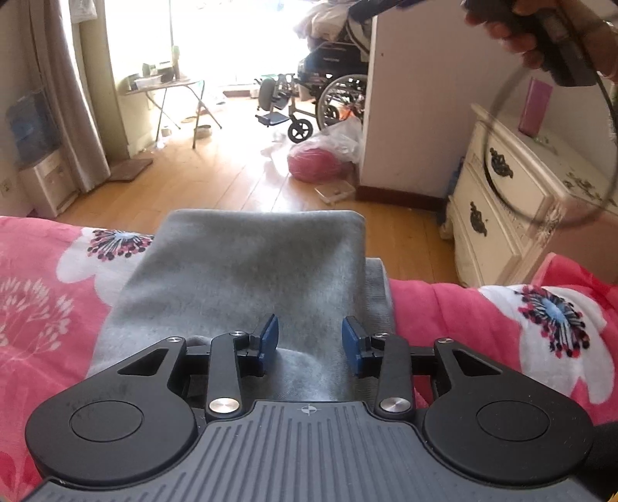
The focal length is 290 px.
Q: If I'm looking through this camera, how far away is the surface at [404, 144]?
A: Roughly 1.030 m.
Q: If I'm looking through this camera, how far away is the surface at [426, 90]?
A: Roughly 0.859 m.
Q: If I'm looking through this camera, how far away is the surface at [445, 378]?
A: Roughly 0.072 m.
Q: If I'm looking through this camera, how far away is the surface at [211, 171]?
A: Roughly 1.425 m.
Q: If I'm looking through this camera, how far away is the surface at [362, 40]?
A: Roughly 0.974 m.
Q: If I'm looking through this camera, how far away is the surface at [391, 406]?
A: Roughly 0.061 m.
